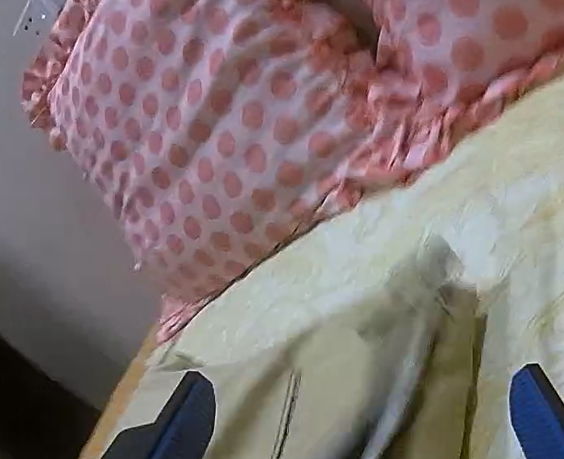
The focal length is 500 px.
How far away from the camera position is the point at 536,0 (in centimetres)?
29.6

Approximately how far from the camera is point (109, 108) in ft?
1.931

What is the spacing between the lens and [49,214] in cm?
88.4

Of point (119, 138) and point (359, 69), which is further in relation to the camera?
point (119, 138)

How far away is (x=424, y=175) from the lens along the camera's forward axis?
1.224ft

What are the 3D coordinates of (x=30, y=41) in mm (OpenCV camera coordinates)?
(-399, -286, 670)

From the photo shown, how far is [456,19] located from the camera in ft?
1.126

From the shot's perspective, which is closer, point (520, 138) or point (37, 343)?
point (520, 138)

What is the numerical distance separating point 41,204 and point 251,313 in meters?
0.601

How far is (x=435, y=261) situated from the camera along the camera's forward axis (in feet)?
0.718

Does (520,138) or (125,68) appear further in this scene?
(125,68)

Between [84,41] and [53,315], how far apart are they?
2.378 feet

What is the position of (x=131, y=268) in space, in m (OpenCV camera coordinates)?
(-0.277, 0.068, 0.891)

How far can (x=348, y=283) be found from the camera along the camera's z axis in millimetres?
351

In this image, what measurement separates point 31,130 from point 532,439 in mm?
870

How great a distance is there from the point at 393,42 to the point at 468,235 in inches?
9.81

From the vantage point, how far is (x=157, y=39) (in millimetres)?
516
